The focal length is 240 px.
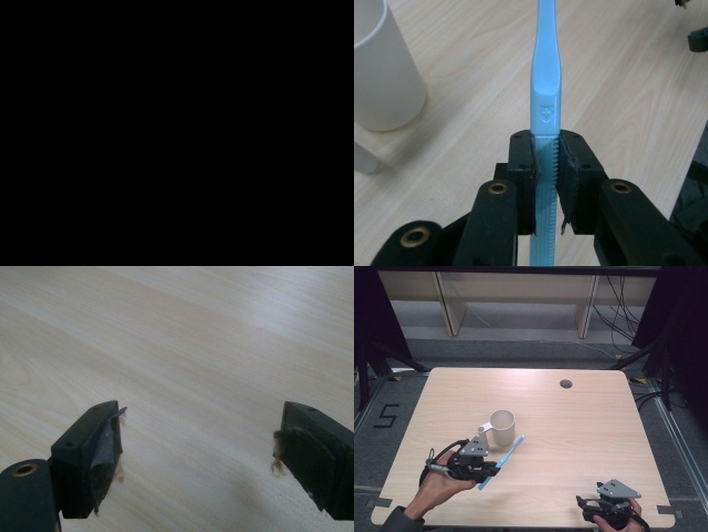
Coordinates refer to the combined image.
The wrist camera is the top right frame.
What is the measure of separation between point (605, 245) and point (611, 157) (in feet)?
0.53

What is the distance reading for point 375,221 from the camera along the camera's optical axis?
183mm

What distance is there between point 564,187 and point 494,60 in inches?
8.06

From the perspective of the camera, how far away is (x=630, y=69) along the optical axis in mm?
273

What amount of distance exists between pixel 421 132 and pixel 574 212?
0.598ft

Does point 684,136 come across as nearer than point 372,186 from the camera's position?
No

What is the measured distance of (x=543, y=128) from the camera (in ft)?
0.30

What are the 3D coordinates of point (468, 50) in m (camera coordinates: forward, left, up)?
(0.262, 0.069, 0.090)

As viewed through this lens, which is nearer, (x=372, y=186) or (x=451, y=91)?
(x=372, y=186)

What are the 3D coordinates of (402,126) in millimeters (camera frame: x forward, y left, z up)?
(218, 119, 6)

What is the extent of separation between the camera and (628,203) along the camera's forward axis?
0.06 m

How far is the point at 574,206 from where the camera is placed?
3.00 inches

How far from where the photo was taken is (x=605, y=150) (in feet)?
0.74

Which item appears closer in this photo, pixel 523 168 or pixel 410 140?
pixel 523 168

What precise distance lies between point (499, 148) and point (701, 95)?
0.22 m

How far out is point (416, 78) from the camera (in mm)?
200

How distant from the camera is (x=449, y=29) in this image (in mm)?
272
